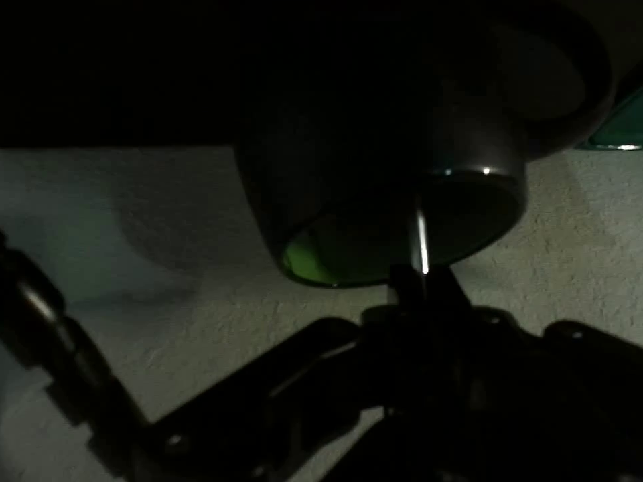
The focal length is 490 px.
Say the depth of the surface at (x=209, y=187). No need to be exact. 269mm
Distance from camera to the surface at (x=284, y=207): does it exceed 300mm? no
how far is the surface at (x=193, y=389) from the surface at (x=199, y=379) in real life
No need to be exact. 5mm
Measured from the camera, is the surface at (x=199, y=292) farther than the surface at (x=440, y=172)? yes
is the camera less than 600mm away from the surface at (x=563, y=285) yes
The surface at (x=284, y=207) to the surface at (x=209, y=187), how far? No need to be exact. 134mm
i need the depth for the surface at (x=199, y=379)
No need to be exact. 225mm
